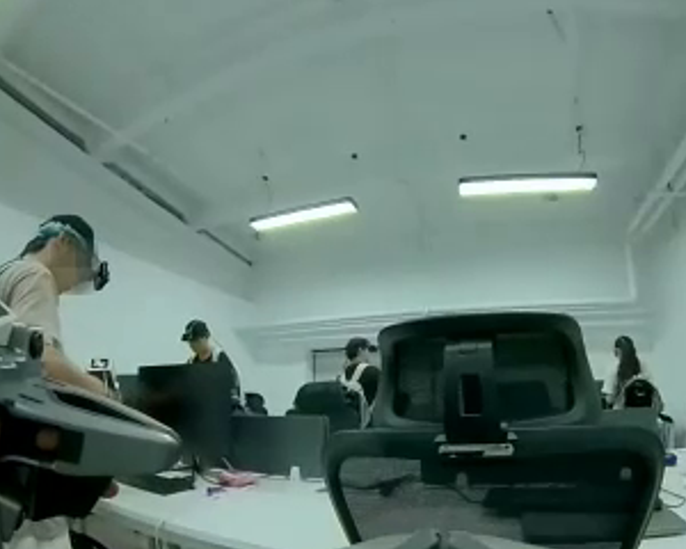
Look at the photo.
The spot at <671, 499> or the spot at <266, 220>: which one is nearer the camera?
=> The spot at <671, 499>.
Tell me the distance from the viewpoint to the spot at <163, 341>. In meters, please.
=> 4.07 meters.
Could you check which is nearer to the camera, the spot at <552, 49> or the spot at <675, 488>?
=> The spot at <675, 488>.
Depth estimate for the spot at <611, 218>, please. In meters, please.
=> 3.35 meters.
how far is it the spot at <671, 499> to the spot at <163, 341>
In meters, please.
=> 4.66 meters.
So how far away from us is the spot at <488, 303> in this picture, in meters?
=> 3.77 meters.
Please give distance of the spot at <552, 49> from the spot at <611, 218>. In meters, please.
=> 2.30 meters.
What is the Euclidean distance between the spot at <266, 220> and the spot at <675, 488>, in meters?
=> 3.81 meters.
